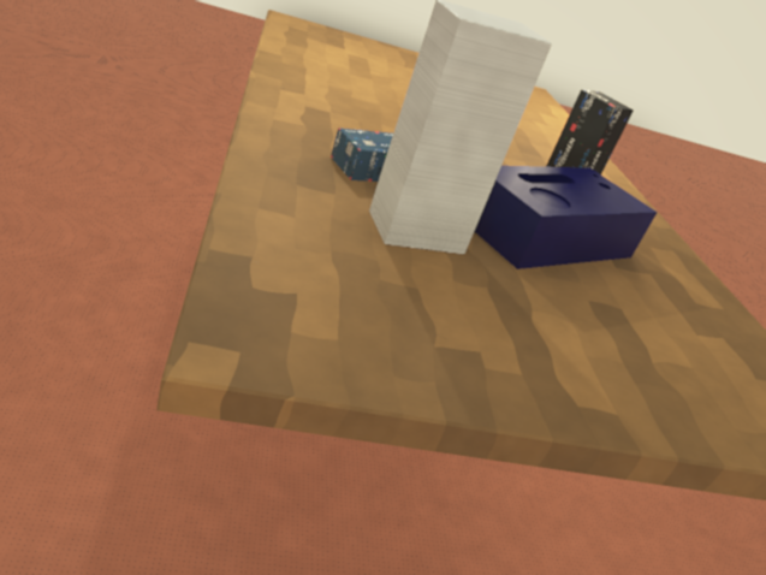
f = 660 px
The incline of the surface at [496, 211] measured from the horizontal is 90°.
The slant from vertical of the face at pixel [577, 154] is 0°.
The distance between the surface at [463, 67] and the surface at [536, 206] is 17.0 centimetres.
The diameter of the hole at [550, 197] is 4.5 centimetres.
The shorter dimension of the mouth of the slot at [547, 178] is 2.3 centimetres.
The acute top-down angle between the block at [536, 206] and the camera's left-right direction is 32°.
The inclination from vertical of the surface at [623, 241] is 0°.
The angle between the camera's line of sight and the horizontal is 31°.
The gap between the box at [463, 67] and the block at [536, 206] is 2.7 centimetres.
